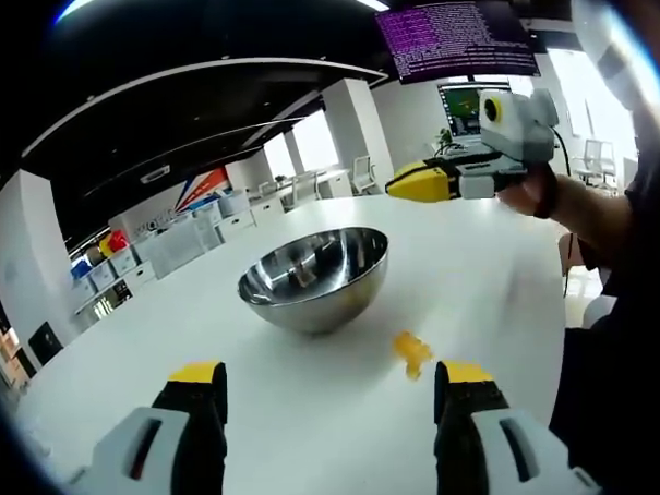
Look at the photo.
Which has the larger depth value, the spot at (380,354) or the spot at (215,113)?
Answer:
The spot at (215,113).
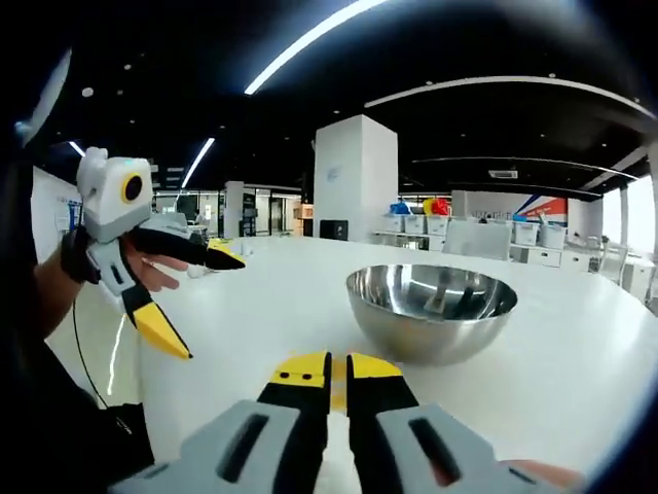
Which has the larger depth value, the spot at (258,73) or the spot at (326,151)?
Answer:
The spot at (326,151).
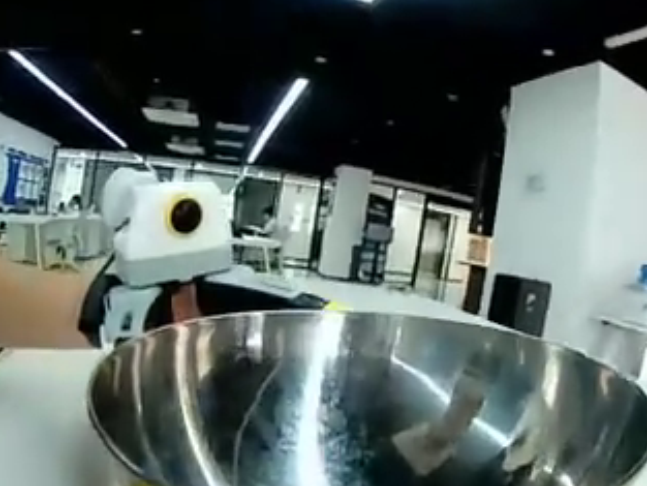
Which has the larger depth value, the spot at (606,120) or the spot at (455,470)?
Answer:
The spot at (606,120).
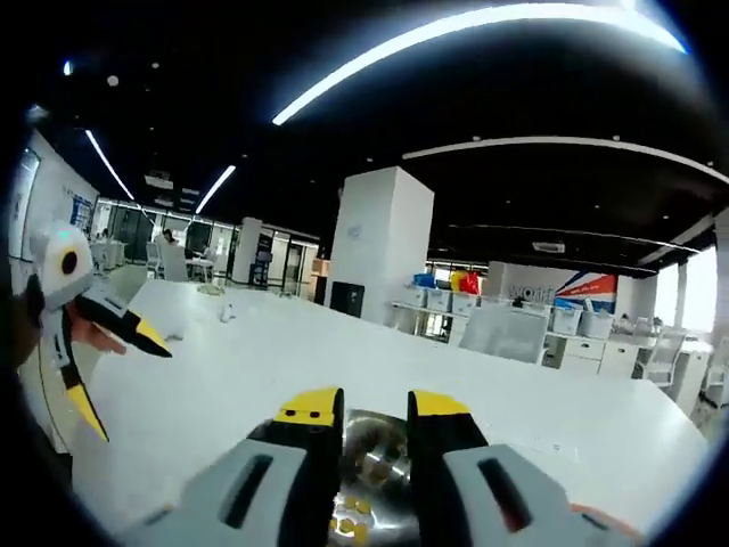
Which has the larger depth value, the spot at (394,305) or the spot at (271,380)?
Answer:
The spot at (394,305).
